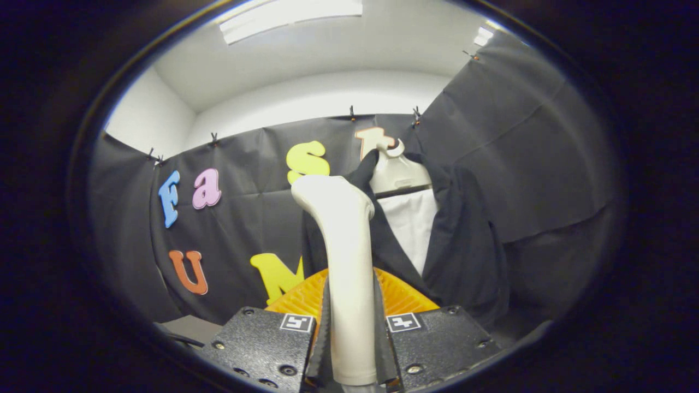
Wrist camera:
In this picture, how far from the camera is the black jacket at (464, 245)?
28.4 cm.
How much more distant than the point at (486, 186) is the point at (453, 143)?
13.2 cm.
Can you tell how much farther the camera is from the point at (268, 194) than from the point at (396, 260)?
41.1 cm.
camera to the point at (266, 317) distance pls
5.5 cm.
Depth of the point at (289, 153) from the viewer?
73.5 cm.
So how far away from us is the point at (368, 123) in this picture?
86.6 cm.
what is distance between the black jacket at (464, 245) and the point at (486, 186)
36.0 cm.
